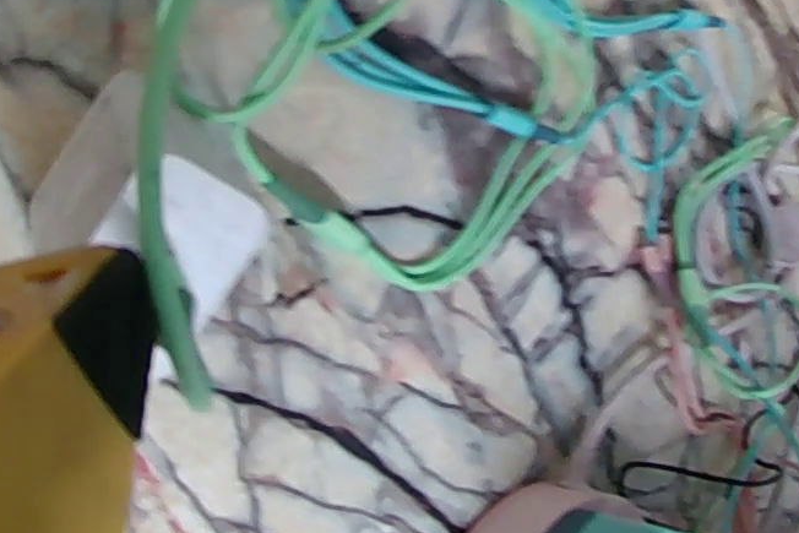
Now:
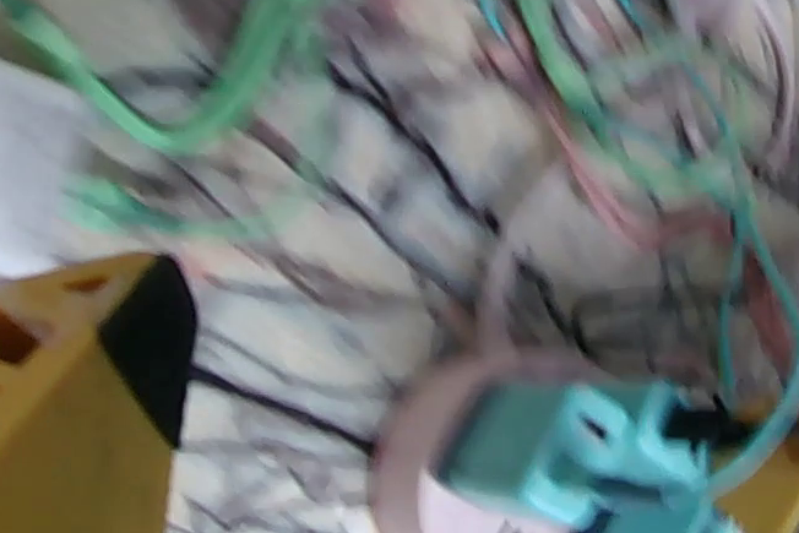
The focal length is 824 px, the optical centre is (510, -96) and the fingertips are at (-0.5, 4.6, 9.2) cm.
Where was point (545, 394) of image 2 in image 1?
[632, 526]
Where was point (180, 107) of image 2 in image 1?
[429, 249]
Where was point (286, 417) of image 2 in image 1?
[411, 499]
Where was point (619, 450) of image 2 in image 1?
out of view
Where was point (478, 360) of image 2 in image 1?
[561, 490]
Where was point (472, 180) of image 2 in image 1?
[597, 351]
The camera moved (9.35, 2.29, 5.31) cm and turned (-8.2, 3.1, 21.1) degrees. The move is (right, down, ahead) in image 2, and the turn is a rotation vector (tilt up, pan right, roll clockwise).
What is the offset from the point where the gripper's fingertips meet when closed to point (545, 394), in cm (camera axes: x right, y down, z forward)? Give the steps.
Match in image 1: (632, 526)
Lens distortion: too large to triangulate
Depth by eye ≈ 19.5 cm
Right of the camera ≈ 1.0 cm
Down from the camera ≈ 13.5 cm
From the fingertips = (right, down, depth) - fingertips = (1.0, 13.5, 19.5) - (-0.5, 4.6, 9.2) = (1.5, 8.9, 10.3) cm
Would closing now pinch that exact spot? no
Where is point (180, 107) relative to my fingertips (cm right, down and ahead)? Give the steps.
Match in image 1: (429, 249)
Lens distortion: too large to triangulate
Depth by eye ≈ 22.6 cm
Right of the camera ≈ -9.9 cm
Down from the camera ≈ 6.1 cm
From the fingertips = (right, down, depth) - fingertips = (-9.9, 6.1, 22.6) - (-0.5, 4.6, 9.2) = (-9.4, 1.5, 13.4) cm
Would closing now pinch that exact spot? no
